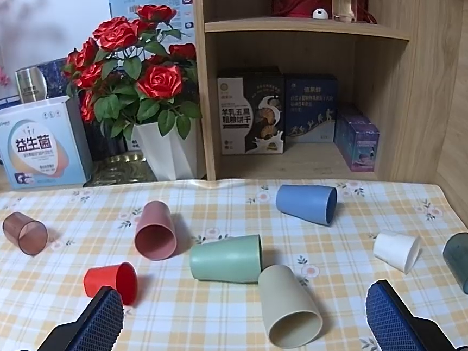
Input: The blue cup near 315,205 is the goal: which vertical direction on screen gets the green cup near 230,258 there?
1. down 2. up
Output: 2.
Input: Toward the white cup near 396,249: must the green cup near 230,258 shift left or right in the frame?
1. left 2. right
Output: 2.
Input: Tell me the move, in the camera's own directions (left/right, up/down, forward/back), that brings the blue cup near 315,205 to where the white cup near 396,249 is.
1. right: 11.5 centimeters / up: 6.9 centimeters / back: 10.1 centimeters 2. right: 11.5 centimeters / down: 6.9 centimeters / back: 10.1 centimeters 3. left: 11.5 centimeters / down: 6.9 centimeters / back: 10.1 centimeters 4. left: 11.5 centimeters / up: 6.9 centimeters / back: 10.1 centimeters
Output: 2.
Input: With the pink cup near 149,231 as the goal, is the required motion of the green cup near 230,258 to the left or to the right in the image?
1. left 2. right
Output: 1.
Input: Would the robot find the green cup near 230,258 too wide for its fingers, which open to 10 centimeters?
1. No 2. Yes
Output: 1.
